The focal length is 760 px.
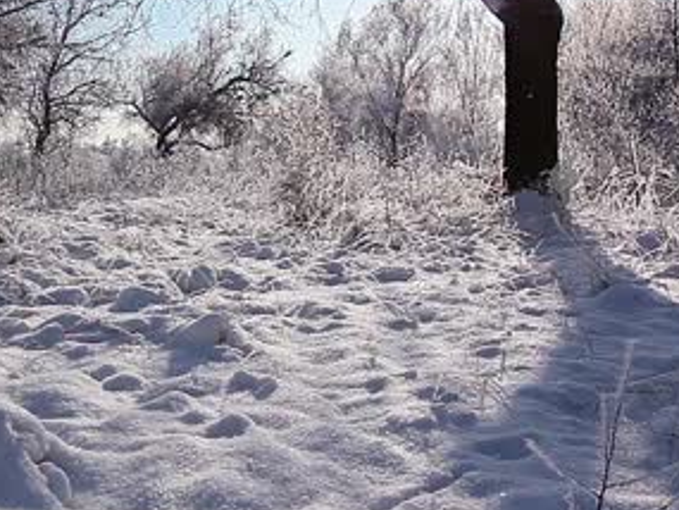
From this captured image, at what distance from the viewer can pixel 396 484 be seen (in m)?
1.87

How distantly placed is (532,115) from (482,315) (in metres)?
3.55

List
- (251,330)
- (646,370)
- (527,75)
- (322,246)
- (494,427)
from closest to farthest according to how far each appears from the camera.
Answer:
(494,427) → (646,370) → (251,330) → (322,246) → (527,75)

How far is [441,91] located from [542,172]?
97.6 ft

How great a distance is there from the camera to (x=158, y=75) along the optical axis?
103 feet

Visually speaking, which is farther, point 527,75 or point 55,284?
point 527,75

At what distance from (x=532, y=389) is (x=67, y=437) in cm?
138

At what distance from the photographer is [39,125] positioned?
24.8 m

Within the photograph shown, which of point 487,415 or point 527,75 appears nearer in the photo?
point 487,415

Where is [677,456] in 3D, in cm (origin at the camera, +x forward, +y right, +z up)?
(201, 82, -49)

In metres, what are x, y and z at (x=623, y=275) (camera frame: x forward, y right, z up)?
(3.89, 1.36, -0.09)

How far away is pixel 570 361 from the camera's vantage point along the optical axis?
2703 mm

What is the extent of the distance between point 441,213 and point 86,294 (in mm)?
3157

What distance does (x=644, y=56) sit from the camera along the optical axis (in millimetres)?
24477

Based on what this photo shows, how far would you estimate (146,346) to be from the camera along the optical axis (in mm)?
2932

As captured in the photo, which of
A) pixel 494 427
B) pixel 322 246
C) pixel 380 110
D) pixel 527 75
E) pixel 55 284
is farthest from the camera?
pixel 380 110

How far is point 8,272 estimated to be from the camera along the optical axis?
3880 mm

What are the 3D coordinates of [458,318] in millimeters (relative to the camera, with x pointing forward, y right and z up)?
(3311, 488, -259)

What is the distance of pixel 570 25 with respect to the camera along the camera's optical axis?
24.5 metres

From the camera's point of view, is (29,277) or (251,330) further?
(29,277)

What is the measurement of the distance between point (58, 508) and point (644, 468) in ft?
4.55

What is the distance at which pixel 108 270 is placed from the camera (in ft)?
14.1

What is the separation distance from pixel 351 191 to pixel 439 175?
1.20m
